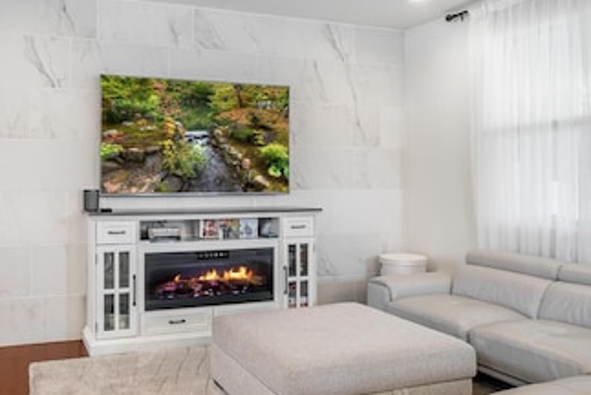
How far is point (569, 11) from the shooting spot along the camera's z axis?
4053 mm

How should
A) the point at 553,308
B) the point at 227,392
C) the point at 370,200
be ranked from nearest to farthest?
the point at 227,392 < the point at 553,308 < the point at 370,200

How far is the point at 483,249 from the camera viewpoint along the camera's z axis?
4.59 metres

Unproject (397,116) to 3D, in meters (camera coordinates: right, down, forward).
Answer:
(0.94, -0.79, 5.54)

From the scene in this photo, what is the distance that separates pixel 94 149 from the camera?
4.10 m

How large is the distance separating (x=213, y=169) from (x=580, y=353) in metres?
2.71

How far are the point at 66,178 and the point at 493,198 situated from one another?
3.31 m

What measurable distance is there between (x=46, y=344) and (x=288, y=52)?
10.3 ft

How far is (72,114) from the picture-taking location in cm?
400

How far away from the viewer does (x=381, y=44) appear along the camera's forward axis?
5.43 meters

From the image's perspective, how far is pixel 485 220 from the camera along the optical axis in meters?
4.69

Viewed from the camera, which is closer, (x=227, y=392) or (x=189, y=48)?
(x=227, y=392)

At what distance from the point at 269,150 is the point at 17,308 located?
238 cm

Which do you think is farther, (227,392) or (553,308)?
(553,308)

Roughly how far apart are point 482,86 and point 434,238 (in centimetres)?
140

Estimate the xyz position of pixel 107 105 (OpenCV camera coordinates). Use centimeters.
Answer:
(-145, -71, 403)

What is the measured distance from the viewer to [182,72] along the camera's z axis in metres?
4.42

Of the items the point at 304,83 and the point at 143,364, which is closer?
the point at 143,364

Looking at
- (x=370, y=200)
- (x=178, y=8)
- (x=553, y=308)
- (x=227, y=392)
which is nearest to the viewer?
(x=227, y=392)

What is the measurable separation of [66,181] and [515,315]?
3192 mm

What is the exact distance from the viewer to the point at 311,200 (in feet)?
16.6

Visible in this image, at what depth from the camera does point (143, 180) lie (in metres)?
4.18

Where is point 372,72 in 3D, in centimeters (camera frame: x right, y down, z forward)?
(68, -119, 538)
